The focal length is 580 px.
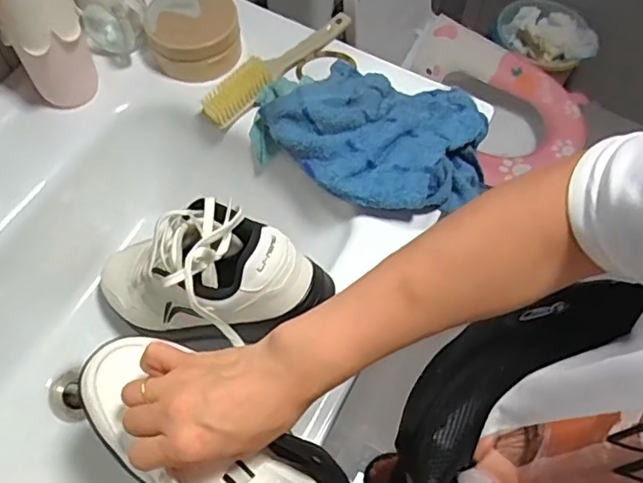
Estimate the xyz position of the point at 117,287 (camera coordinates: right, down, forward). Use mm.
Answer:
(-219, 50, 621)

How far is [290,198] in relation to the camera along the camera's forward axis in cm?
68.0

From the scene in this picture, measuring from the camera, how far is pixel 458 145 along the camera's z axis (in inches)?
23.72

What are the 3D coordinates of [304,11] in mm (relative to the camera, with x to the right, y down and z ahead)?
(-30, -416, 1071)

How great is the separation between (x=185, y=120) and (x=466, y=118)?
31.7cm

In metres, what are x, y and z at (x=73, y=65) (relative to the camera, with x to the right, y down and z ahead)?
(-0.266, -0.187, 0.635)

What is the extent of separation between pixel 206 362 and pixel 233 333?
0.526ft

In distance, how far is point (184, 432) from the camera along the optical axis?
34.6 centimetres

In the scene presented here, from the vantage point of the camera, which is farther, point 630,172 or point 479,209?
point 479,209

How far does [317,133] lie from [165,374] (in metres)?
0.315

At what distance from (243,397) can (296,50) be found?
1.606 ft

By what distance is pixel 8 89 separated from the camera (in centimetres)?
66.9

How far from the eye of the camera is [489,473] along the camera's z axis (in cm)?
36.3

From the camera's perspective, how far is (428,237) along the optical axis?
34.6 cm

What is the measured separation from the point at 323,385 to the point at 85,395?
0.645 ft

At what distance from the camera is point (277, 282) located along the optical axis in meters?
0.495

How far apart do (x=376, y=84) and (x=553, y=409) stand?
0.431 m

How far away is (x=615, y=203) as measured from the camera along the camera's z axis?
0.290 meters

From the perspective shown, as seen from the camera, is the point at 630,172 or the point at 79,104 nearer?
the point at 630,172

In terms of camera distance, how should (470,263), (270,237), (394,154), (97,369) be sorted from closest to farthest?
1. (470,263)
2. (97,369)
3. (270,237)
4. (394,154)

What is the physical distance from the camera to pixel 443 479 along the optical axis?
39.7cm

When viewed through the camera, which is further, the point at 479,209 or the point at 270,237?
the point at 270,237

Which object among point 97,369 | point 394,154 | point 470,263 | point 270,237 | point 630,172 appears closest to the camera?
point 630,172
